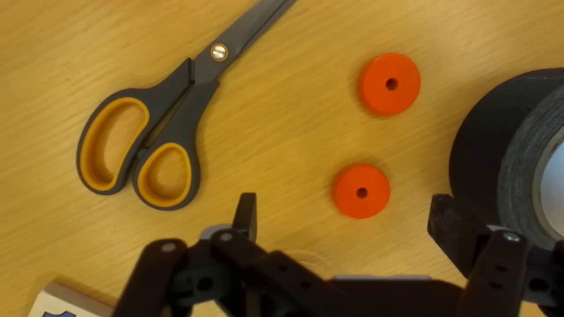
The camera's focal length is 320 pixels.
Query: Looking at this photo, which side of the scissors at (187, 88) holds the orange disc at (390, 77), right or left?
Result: Right.
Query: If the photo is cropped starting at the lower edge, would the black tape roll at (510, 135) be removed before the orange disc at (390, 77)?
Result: Yes.
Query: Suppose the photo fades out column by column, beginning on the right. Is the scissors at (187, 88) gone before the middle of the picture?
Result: No.
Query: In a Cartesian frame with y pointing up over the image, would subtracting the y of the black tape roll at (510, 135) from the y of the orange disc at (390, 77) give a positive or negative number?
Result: Positive.
